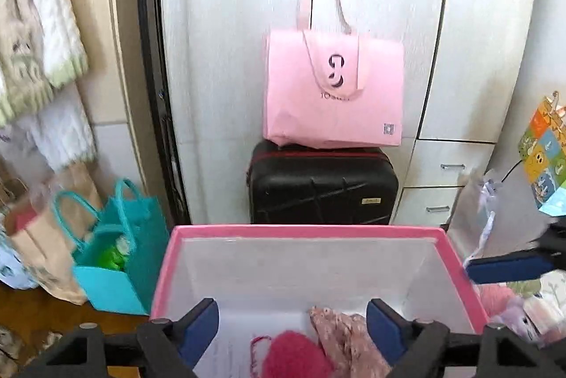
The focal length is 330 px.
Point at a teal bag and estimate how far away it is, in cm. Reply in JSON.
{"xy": [124, 291], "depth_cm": 73.2}
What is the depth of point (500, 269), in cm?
16.8
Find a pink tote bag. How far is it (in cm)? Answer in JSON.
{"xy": [333, 89], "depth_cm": 68.5}
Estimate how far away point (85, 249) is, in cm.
74.7
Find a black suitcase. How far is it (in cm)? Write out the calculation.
Pixel: (296, 185)
Edges: (247, 181), (397, 184)
Span in the image = √((397 − 247)² + (184 − 181)²) = 150 px
Physical span ≈ 35.7 cm
Distance = focal length × physical span ÷ span in the image = 330 × 35.7 ÷ 150 = 78.5 cm
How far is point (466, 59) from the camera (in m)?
0.761
